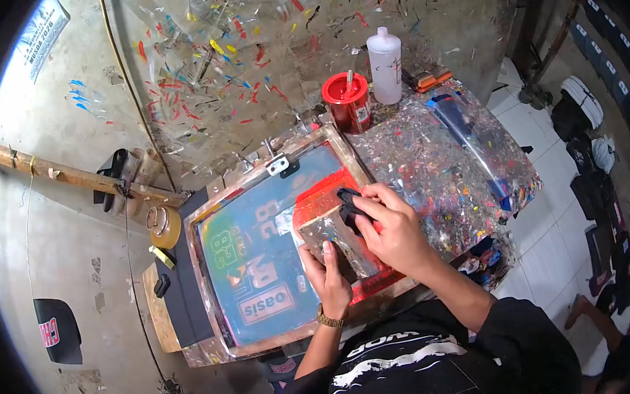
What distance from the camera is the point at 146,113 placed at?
43.3 centimetres

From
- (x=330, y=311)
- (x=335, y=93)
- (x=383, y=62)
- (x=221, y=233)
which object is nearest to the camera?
(x=330, y=311)

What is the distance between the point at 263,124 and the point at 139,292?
882 millimetres

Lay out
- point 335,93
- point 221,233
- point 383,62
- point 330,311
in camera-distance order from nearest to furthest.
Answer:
point 330,311 → point 383,62 → point 335,93 → point 221,233

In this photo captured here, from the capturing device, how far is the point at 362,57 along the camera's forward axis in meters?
0.56

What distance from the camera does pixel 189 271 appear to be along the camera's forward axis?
63.5cm

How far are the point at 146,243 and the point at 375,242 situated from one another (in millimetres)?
1066

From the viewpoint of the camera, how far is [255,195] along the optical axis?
63.7 centimetres

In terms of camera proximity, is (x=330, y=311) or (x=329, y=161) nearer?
(x=330, y=311)

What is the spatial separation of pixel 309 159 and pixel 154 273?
759 millimetres

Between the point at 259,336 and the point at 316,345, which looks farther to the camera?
the point at 259,336

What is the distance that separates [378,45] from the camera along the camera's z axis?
424mm

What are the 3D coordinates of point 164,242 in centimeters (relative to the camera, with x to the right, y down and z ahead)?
(-54.9, 16.1, 67.6)

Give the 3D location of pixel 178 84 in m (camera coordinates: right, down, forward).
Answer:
(-0.334, -0.269, 0.425)

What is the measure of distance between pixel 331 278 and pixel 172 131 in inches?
22.32

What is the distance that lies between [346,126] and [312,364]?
0.57 meters

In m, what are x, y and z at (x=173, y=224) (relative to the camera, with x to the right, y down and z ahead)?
(-0.507, 0.095, 0.688)

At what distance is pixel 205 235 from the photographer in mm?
661

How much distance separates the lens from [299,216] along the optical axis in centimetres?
56.6

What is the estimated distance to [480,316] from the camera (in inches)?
10.28

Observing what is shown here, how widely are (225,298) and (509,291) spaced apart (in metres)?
1.28

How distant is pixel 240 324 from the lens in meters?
0.53
